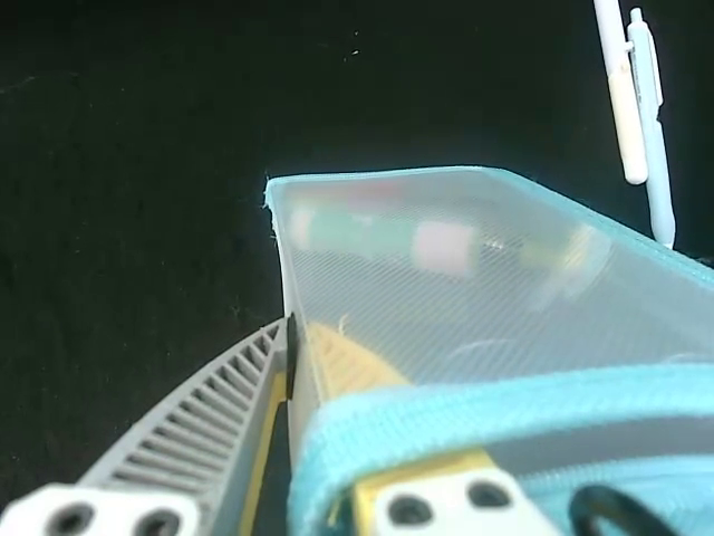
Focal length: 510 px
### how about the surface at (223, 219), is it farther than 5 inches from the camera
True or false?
true

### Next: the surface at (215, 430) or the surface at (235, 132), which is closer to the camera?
surface at (215, 430)

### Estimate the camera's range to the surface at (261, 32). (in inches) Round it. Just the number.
12

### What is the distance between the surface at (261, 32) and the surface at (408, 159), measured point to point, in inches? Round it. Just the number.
5

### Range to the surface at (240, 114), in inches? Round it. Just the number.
12

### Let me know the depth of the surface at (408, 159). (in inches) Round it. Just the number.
11

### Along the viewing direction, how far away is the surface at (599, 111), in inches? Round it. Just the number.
12

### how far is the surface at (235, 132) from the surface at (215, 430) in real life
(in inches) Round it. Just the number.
9

